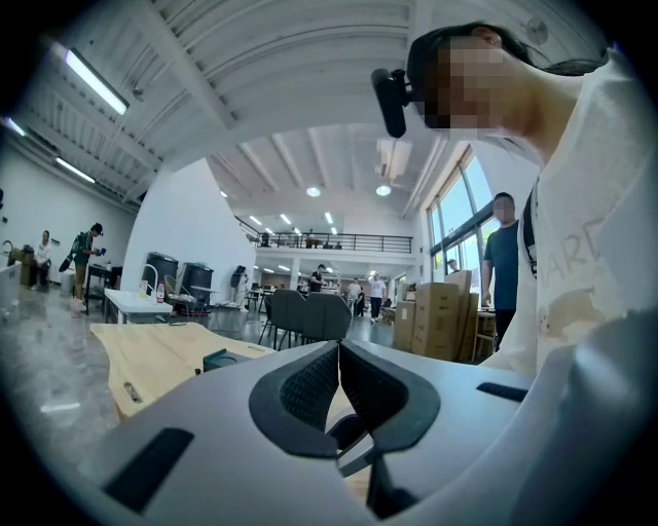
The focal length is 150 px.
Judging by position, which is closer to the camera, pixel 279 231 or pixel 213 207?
pixel 213 207

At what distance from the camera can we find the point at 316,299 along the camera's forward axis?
1388 millimetres

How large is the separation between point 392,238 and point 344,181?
3.491 m

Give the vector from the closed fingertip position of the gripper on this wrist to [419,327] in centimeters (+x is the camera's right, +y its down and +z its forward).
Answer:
(132.9, 91.9, 196.6)

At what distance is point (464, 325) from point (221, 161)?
9205 millimetres

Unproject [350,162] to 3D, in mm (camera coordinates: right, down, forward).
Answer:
(732, -4099, 5622)

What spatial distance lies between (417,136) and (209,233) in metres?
6.442

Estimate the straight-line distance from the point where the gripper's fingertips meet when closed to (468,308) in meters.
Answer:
2.674

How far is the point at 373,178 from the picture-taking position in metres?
6.151

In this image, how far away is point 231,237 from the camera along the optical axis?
14.088ft

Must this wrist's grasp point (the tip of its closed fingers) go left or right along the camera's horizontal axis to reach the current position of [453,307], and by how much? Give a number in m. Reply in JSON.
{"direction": "right", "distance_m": 1.662}

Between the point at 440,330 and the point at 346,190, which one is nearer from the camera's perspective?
the point at 440,330

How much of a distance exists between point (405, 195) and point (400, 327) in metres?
6.510

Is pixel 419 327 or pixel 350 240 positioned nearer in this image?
pixel 419 327

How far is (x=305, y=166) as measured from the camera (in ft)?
20.041

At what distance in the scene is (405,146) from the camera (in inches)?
152.58

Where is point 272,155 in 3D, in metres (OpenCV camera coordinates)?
(-2.420, -4.437, 5.376)

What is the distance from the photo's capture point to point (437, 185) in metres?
4.365

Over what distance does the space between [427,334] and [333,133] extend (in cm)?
612.6

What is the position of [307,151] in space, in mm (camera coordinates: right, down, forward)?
(-949, -4427, 5293)

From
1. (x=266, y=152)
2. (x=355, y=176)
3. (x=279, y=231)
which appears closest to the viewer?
(x=266, y=152)

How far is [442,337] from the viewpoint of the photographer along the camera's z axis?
68.98 inches

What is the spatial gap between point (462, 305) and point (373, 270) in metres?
5.617

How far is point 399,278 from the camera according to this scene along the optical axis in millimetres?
7411

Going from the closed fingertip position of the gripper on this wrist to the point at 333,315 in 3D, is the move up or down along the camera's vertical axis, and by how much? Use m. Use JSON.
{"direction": "down", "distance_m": 0.409}

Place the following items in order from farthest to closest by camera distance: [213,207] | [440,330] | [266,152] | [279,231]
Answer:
[279,231], [266,152], [213,207], [440,330]

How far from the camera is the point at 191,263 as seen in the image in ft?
8.253
